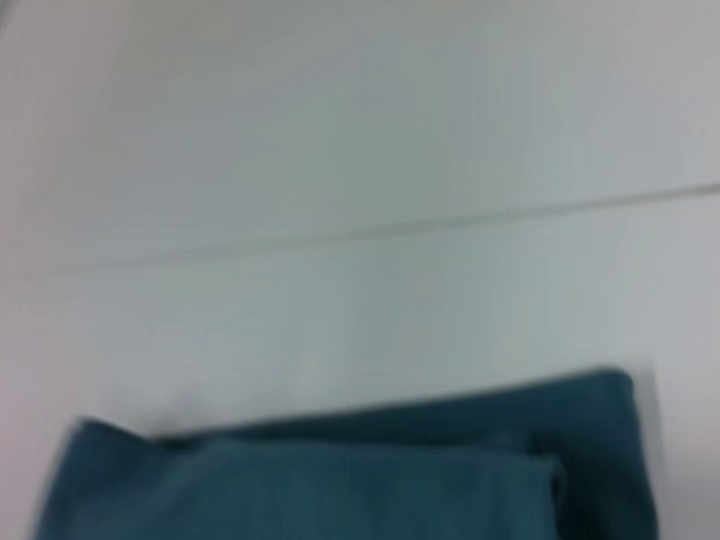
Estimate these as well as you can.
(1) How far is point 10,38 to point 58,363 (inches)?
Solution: 19.0 inches
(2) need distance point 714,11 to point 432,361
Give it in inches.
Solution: 8.3 inches
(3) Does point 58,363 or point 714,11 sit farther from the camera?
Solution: point 58,363
